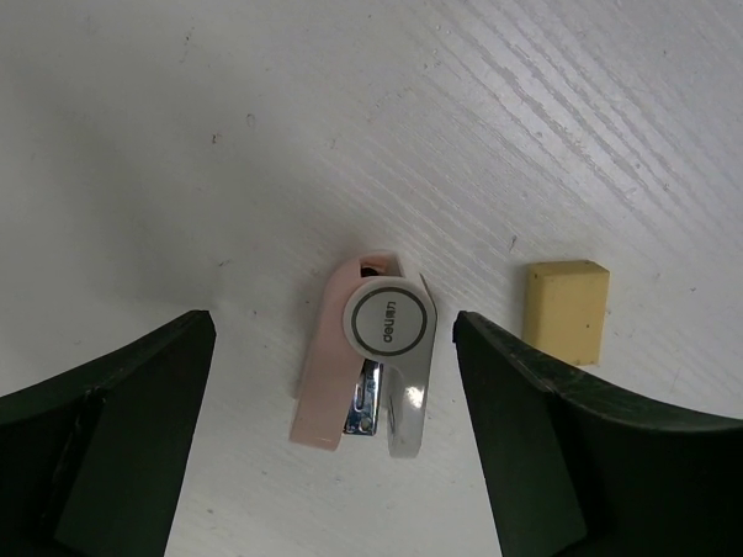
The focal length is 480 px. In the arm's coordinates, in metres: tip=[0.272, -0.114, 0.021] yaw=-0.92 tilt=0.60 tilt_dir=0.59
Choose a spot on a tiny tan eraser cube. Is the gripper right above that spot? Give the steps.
Tiny tan eraser cube: pixel (566, 291)
Going straight down, the gripper lands at: (333, 320)
Error right in the image ≈ 0.072 m
Error up in the image ≈ 0.009 m
Image right, in the arm's axes = (cos(yaw), sin(yaw)) = (cos(-0.92), sin(-0.92)) = (0.606, -0.796)
Image up, in the arm's axes = (-sin(yaw), cos(yaw)) = (0.796, 0.606)
Move = error right × image right + error up × image up = 0.072 × (0.606, -0.796) + 0.009 × (0.796, 0.606) = (0.051, -0.052) m
Target = tip + move = (0.272, -0.114) + (0.051, -0.052) = (0.323, -0.166) m
Length of the move = √(0.051² + (-0.052)²) = 0.073 m
Lined up (within 0.02 m)? 0.073 ≥ 0.02, so no
